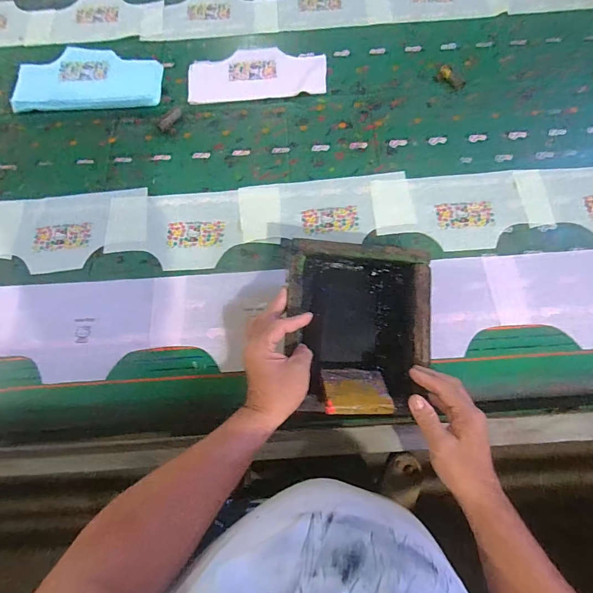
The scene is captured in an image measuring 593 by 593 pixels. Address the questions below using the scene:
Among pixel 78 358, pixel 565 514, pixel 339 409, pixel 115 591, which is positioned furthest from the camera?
pixel 565 514

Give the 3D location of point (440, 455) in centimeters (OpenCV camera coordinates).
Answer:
(16.3, 18.0, 41.9)

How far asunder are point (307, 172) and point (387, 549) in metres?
0.614

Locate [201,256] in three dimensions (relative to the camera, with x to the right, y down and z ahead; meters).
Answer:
(-0.166, -0.069, 0.660)

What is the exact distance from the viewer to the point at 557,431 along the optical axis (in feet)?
1.803

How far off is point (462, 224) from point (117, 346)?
0.623 metres

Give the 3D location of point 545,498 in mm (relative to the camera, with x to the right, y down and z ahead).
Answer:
(959, 777, 1414)

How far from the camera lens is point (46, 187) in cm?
75.1

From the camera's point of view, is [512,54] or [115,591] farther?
[512,54]

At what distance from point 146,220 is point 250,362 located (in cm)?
38.0

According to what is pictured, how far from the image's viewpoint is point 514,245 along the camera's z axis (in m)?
0.638

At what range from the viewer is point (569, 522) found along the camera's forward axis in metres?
1.398

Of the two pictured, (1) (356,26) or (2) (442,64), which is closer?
(2) (442,64)

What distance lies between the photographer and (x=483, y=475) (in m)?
0.410

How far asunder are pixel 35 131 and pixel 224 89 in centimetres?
40.5

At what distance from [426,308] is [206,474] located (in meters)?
0.365

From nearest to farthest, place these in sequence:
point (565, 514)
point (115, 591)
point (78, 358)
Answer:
point (115, 591) → point (78, 358) → point (565, 514)

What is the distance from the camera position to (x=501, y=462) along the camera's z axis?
147.1 centimetres

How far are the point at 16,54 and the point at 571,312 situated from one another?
125.3 cm

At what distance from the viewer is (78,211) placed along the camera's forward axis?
71.3 centimetres

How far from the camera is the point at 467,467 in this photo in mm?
409

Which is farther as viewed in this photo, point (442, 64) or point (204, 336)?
point (442, 64)

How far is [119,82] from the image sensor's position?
0.814 meters
